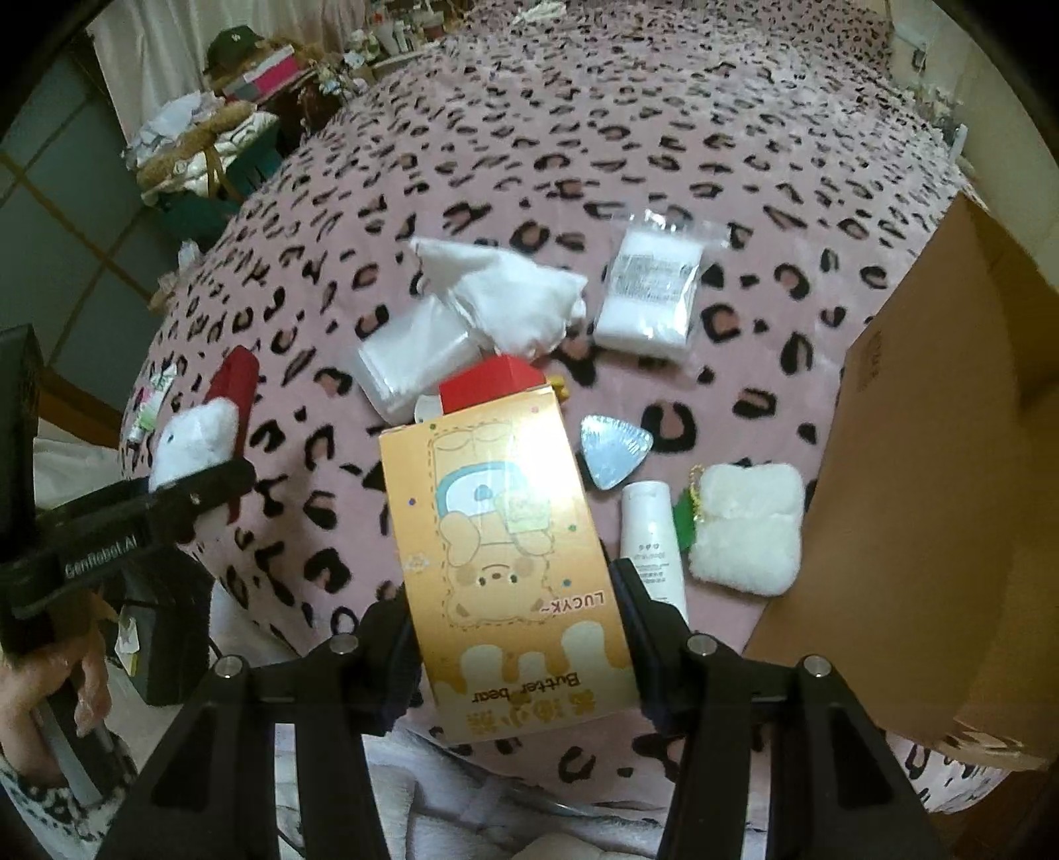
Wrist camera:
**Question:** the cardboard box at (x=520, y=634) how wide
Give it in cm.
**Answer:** ~4.6cm

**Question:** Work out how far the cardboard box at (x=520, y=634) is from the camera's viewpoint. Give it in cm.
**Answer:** ~8.4cm

